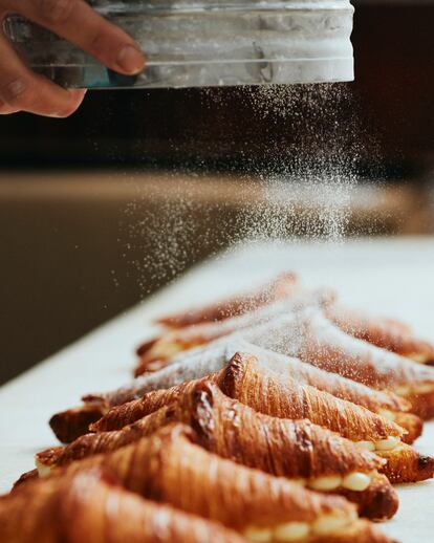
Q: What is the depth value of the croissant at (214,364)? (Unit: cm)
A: Depth: 73.1 centimetres.
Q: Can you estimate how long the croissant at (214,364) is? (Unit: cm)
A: close to 16.0 centimetres
